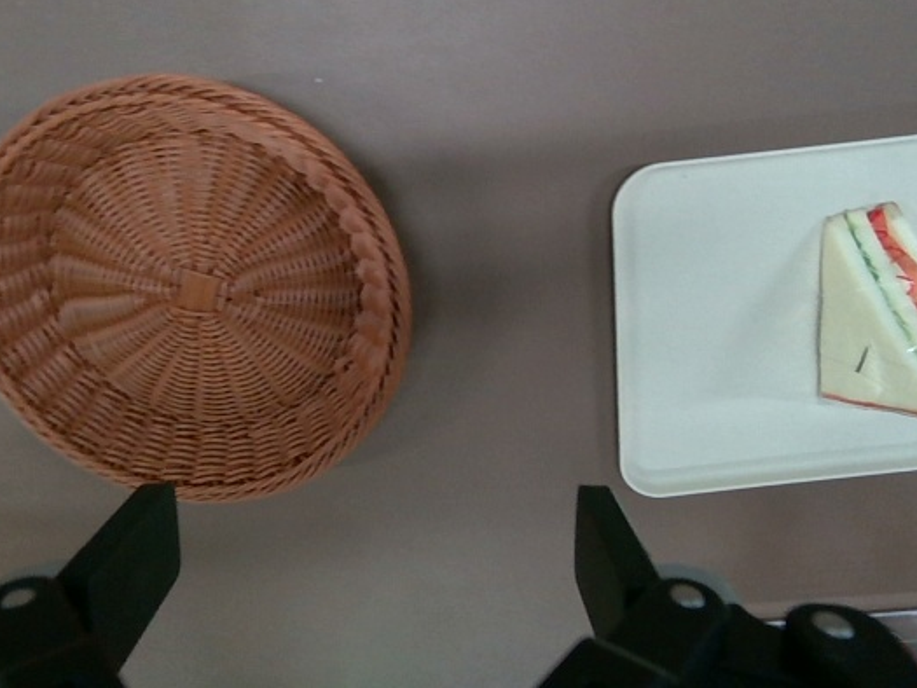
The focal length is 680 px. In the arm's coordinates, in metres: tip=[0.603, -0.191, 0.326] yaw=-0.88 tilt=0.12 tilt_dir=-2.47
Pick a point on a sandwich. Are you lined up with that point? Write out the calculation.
Sandwich: pixel (895, 355)
Going straight down, the gripper lands at: (413, 223)
Offset right in the picture ≈ 0.307 m
Offset up in the picture ≈ -0.074 m
Picture right, in the arm's axes = (cos(yaw), sin(yaw)) = (cos(-0.88), sin(-0.88)) = (0.637, -0.771)
Picture up, in the arm's axes = (-sin(yaw), cos(yaw)) = (0.771, 0.637)
Move = offset right * picture right + offset up * picture up = 0.307 * (0.637, -0.771) + (-0.074) * (0.771, 0.637) = (0.139, -0.284) m
New position = tip + move = (0.603, -0.191) + (0.139, -0.284) = (0.742, -0.475) m
Length of the move = sqrt(0.139^2 + (-0.284)^2) = 0.316 m
Lined up (within 0.02 m)? 0.316 >= 0.02, so no
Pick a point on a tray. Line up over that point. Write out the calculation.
Tray: pixel (717, 234)
Going straight down, the gripper lands at: (413, 223)
Offset right in the picture ≈ 0.215 m
Offset up in the picture ≈ -0.010 m
Picture right, in the arm's axes = (cos(yaw), sin(yaw)) = (cos(-0.88), sin(-0.88)) = (0.637, -0.771)
Picture up, in the arm's axes = (-sin(yaw), cos(yaw)) = (0.771, 0.637)
Move = offset right * picture right + offset up * picture up = 0.215 * (0.637, -0.771) + (-0.010) * (0.771, 0.637) = (0.129, -0.172) m
New position = tip + move = (0.603, -0.191) + (0.129, -0.172) = (0.732, -0.363) m
Length of the move = sqrt(0.129^2 + (-0.172)^2) = 0.215 m
Lined up to begin with (within 0.02 m)? 0.215 >= 0.02, so no
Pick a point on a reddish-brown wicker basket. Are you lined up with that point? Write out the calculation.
Reddish-brown wicker basket: pixel (186, 278)
Going straight down, the gripper lands at: (413, 223)
Offset right in the picture ≈ -0.159 m
Offset up in the picture ≈ -0.036 m
Picture right, in the arm's axes = (cos(yaw), sin(yaw)) = (cos(-0.88), sin(-0.88)) = (0.637, -0.771)
Picture up, in the arm's axes = (-sin(yaw), cos(yaw)) = (0.771, 0.637)
Move = offset right * picture right + offset up * picture up = -0.159 * (0.637, -0.771) + (-0.036) * (0.771, 0.637) = (-0.129, 0.100) m
New position = tip + move = (0.603, -0.191) + (-0.129, 0.100) = (0.474, -0.091) m
Length of the move = sqrt((-0.129)^2 + 0.100^2) = 0.163 m
Lined up (within 0.02 m)? 0.163 >= 0.02, so no
